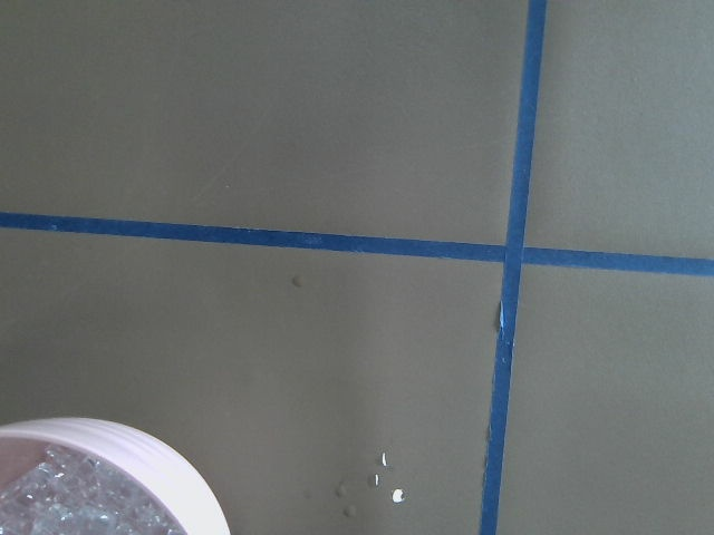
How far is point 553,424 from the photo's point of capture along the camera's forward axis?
1.030 feet

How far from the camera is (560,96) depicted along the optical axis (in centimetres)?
30.1

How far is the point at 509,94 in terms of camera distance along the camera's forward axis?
0.995 ft

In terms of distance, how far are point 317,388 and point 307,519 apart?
86mm

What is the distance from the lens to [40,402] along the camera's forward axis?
33.9cm

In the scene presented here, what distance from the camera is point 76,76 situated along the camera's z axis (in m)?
0.323

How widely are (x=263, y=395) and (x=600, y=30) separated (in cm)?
29.7

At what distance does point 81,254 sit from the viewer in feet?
1.082

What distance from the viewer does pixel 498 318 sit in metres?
0.312

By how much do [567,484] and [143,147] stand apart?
33.5 cm

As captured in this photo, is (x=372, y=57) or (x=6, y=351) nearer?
(x=372, y=57)

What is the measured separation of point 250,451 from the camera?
0.330 meters

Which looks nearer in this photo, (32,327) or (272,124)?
(272,124)

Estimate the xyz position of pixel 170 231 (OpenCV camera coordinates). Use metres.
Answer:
(-0.118, -0.022, 0.324)

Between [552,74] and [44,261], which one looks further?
[44,261]

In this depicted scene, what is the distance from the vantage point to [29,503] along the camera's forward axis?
298 millimetres

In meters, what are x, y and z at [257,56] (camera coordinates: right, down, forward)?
(-0.061, -0.127, 0.313)

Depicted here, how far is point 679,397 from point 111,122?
38.6 cm

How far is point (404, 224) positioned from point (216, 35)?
163mm

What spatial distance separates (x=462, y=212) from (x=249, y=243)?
0.433ft

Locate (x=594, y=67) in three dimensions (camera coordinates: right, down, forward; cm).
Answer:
(13.7, -11.5, 29.9)
